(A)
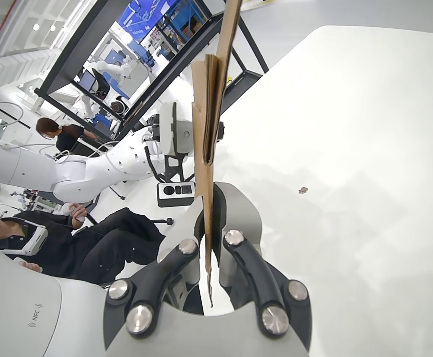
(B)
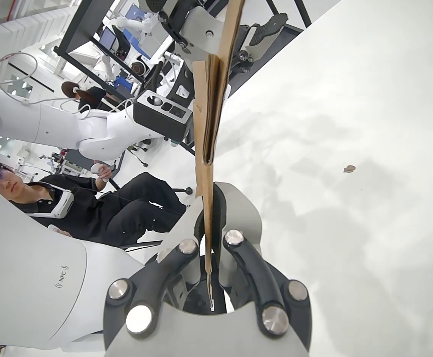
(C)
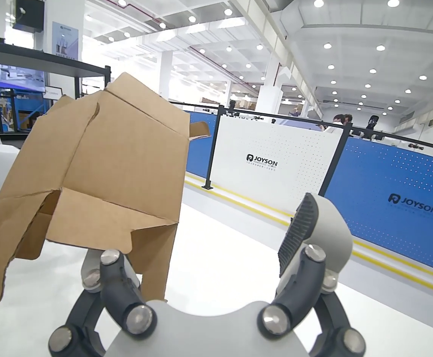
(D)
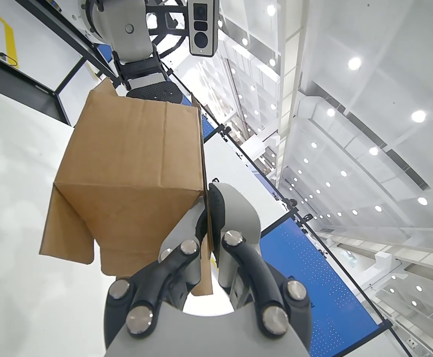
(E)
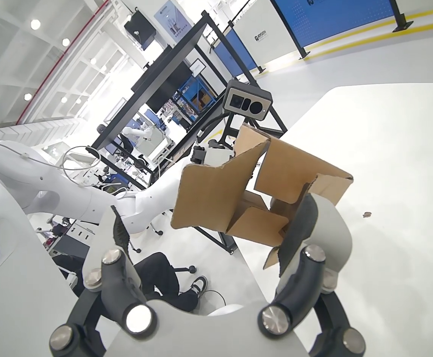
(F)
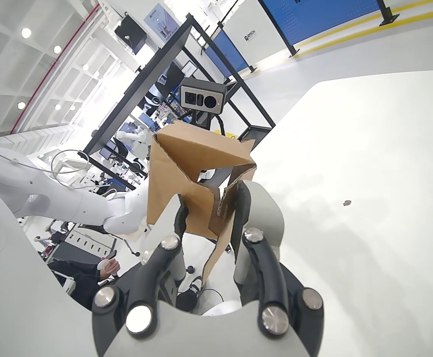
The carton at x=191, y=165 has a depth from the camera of 13.6 cm.
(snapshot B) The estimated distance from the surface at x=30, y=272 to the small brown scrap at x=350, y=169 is 50.2 cm.
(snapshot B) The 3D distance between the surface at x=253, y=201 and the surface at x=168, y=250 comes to 27.6 cm.
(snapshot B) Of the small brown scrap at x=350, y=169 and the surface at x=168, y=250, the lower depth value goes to the surface at x=168, y=250.
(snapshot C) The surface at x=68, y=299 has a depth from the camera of 31.1 cm.
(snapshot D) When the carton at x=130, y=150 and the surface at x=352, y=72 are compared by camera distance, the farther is the surface at x=352, y=72.
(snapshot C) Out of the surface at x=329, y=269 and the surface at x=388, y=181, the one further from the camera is the surface at x=388, y=181.
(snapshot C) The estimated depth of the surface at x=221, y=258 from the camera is 49.1 cm.
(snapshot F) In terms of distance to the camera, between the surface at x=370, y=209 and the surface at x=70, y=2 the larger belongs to the surface at x=70, y=2.
